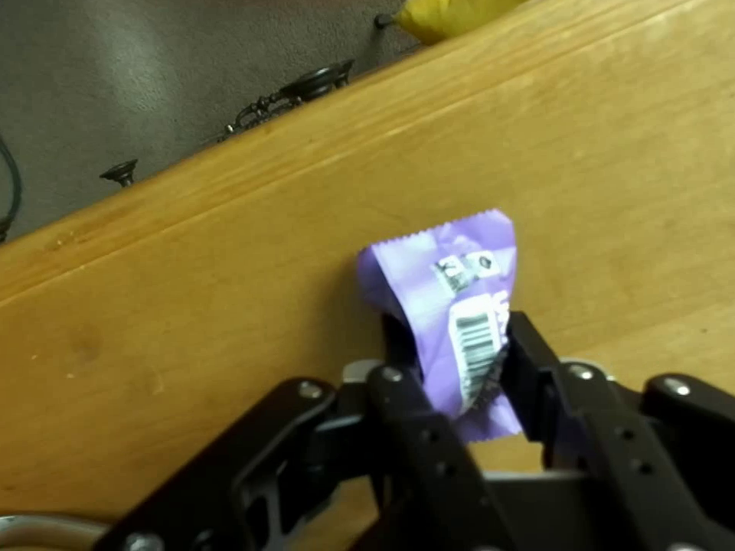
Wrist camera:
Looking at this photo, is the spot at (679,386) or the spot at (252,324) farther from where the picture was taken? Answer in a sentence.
As for the spot at (679,386) and the spot at (252,324), the farther away is the spot at (252,324).
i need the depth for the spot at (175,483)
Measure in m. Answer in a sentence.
Seen from the camera, the spot at (175,483) lies at a depth of 0.092m.
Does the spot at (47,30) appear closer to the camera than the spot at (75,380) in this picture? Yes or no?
No
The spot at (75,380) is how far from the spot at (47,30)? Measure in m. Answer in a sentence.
Taking depth into account, the spot at (47,30) and the spot at (75,380) are 0.862m apart.
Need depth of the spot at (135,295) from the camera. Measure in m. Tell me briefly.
The camera depth at the spot at (135,295) is 0.174m.
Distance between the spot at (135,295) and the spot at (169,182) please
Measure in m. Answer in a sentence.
The actual distance between the spot at (135,295) and the spot at (169,182) is close to 0.038m.
